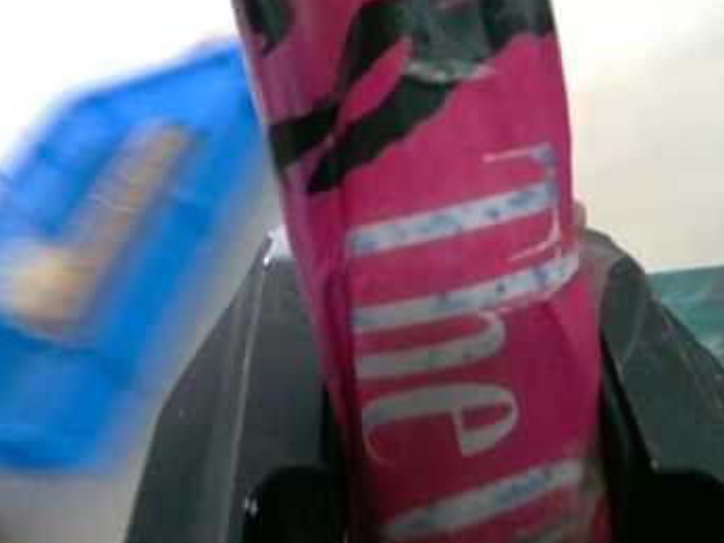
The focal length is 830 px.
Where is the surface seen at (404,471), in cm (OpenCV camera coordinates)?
(0.3, 1.4, 5.9)

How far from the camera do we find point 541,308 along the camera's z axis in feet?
0.186

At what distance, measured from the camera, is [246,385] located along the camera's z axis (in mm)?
65

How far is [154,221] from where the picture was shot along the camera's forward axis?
480 mm

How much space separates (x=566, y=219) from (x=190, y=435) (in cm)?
3.2

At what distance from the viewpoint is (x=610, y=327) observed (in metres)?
0.069

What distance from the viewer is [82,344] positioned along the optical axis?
0.434 meters

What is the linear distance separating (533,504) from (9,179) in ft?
2.164

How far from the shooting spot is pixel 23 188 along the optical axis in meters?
0.649

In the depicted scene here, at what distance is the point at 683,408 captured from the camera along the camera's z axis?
0.203 ft

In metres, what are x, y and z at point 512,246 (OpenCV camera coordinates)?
(0.010, -0.002, 0.055)

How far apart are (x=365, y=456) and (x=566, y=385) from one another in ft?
0.050

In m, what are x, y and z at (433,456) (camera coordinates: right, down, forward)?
(0.005, 0.013, 0.059)

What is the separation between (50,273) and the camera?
506 millimetres

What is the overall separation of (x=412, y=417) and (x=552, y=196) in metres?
0.018

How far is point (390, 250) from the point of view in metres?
0.056
